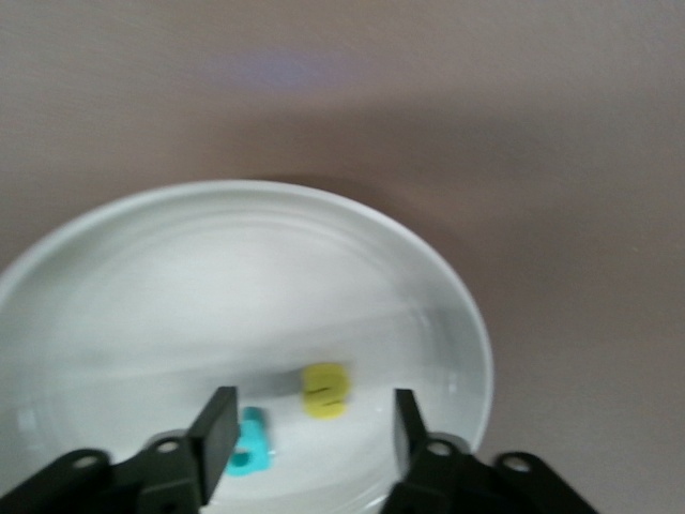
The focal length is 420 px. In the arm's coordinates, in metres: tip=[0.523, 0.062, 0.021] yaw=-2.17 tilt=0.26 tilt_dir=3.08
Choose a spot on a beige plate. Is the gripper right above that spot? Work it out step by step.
Beige plate: pixel (427, 278)
Going straight down, the gripper lands at: (315, 389)
Gap right in the picture ≈ 0.044 m
Gap up in the picture ≈ 0.052 m
Picture right, in the arm's axes = (cos(yaw), sin(yaw)) = (cos(-2.17), sin(-2.17)) = (-0.564, -0.826)
Picture up, in the arm's axes = (-sin(yaw), cos(yaw)) = (0.826, -0.564)
Move = gap right × picture right + gap up × picture up = 0.044 × (-0.564, -0.826) + 0.052 × (0.826, -0.564) = (0.018, -0.066) m
Goal = tip + move = (0.523, 0.062) + (0.018, -0.066) = (0.541, -0.004) m
Length of the move = √(0.018² + (-0.066)²) = 0.068 m
Lined up (within 0.02 m)? 0.068 ≥ 0.02, so no
